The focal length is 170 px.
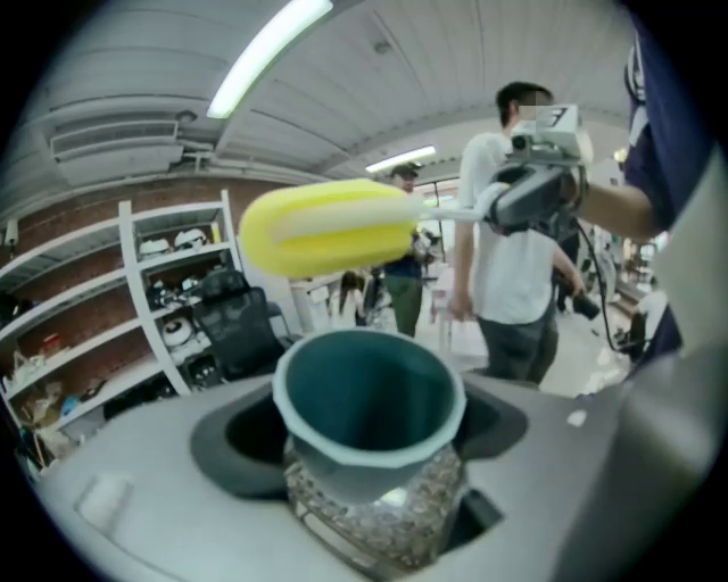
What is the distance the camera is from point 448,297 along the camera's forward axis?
40.20 inches

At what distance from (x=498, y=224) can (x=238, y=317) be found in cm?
134.3

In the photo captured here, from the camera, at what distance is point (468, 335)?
71.87 inches

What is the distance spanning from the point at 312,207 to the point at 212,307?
50.55 inches

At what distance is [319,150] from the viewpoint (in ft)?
7.496

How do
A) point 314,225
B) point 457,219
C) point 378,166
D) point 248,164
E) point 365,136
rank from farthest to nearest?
point 378,166 > point 365,136 > point 248,164 > point 457,219 > point 314,225

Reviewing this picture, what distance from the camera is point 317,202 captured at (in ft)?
0.204

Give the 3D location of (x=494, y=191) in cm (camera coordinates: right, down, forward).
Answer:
(11.4, -8.8, 11.8)

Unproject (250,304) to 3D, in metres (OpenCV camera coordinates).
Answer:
(-0.808, 0.093, 1.075)

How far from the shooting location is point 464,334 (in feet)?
6.111

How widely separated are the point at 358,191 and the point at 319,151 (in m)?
3.287

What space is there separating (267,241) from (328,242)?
2.4 cm

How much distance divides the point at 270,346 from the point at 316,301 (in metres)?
1.386

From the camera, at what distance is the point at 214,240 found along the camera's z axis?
134.1 cm

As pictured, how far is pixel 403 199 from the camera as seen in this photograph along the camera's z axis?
7.5cm

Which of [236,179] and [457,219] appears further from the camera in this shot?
[236,179]

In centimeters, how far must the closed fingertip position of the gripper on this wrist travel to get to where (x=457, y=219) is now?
12.6

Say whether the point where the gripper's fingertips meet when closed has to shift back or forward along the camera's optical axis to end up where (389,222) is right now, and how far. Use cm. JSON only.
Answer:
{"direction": "back", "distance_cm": 3.6}

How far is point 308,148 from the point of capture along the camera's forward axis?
2156mm

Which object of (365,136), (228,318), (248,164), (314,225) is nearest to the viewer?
(314,225)

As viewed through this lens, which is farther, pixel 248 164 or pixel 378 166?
pixel 378 166

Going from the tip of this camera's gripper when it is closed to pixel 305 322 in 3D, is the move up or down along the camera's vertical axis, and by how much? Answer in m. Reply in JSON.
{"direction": "down", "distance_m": 0.432}

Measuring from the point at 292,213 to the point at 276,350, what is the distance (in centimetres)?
134.3

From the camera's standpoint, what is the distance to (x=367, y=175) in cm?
366.4

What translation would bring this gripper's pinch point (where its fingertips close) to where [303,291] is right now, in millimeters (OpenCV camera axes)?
(-895, -44, 2244)

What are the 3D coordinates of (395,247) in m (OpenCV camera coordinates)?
(0.014, -0.021, 0.080)

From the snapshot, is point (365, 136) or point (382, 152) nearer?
point (365, 136)
